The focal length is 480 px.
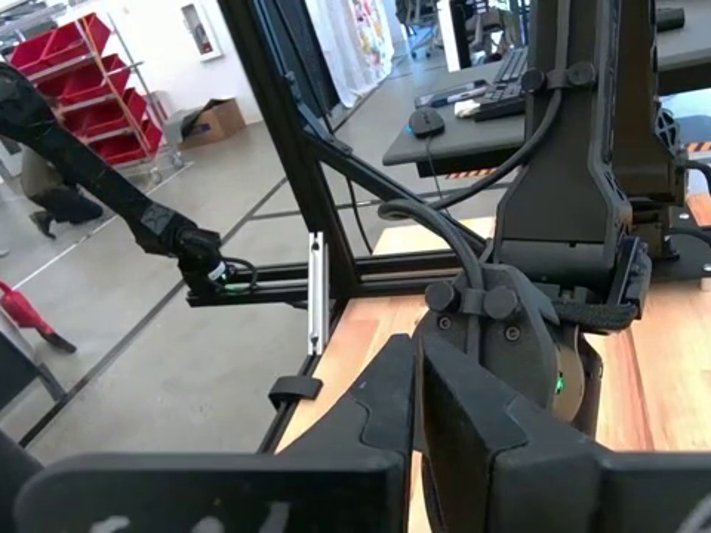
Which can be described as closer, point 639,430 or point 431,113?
point 639,430

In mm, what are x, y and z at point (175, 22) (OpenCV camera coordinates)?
(-1790, -2432, 4856)

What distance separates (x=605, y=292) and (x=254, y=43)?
0.424 metres

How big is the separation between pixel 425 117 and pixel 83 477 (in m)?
0.977

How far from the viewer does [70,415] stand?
2051 millimetres

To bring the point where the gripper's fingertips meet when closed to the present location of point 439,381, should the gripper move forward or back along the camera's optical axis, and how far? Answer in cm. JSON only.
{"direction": "back", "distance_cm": 2.7}

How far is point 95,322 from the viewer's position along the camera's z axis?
8.926ft

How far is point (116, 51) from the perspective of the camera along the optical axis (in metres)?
4.523

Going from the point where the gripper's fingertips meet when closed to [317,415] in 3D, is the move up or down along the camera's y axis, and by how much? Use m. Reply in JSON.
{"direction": "down", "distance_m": 0.136}

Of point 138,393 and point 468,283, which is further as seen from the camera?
point 138,393

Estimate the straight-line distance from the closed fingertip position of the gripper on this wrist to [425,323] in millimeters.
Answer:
87

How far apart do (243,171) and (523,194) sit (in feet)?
14.016

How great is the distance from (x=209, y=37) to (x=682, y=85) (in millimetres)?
5093

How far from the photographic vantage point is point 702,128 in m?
2.477

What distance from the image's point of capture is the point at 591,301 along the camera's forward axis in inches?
8.59

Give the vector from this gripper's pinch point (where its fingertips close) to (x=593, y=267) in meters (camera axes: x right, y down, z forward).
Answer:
(0.096, -0.019, 0.112)

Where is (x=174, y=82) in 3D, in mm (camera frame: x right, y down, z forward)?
(-1887, -1924, 5086)

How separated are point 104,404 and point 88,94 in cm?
342.9

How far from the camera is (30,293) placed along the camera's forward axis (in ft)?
10.998

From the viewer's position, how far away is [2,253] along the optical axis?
407.7 cm

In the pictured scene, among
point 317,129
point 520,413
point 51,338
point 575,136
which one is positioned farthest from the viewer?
point 51,338

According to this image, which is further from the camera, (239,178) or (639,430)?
(239,178)

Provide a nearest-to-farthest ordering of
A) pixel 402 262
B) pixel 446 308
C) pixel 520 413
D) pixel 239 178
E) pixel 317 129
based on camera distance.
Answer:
pixel 520 413
pixel 446 308
pixel 317 129
pixel 402 262
pixel 239 178

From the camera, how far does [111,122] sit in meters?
4.600

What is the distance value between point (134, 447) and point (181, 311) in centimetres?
87.8

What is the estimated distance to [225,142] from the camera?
5293 mm

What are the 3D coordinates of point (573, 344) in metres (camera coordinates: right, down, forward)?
(0.095, 0.034, 0.204)
